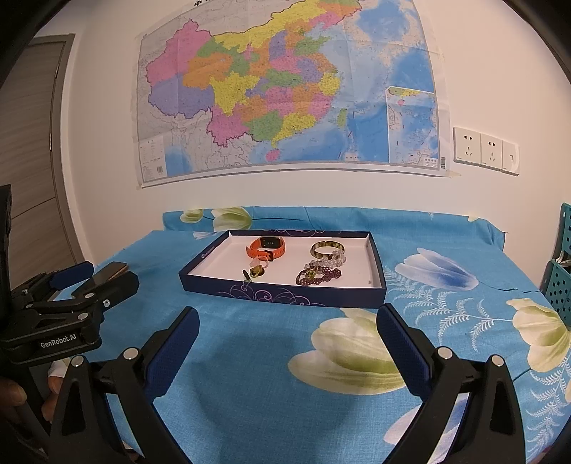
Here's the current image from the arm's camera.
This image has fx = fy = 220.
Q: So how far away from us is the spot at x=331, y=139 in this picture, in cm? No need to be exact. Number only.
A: 45
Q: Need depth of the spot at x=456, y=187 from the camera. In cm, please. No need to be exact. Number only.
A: 41
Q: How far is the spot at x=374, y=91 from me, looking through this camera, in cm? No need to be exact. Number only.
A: 37
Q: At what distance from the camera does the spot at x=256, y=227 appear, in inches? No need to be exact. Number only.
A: 22
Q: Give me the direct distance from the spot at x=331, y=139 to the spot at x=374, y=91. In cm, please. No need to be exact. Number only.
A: 17
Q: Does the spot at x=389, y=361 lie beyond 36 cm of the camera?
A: no
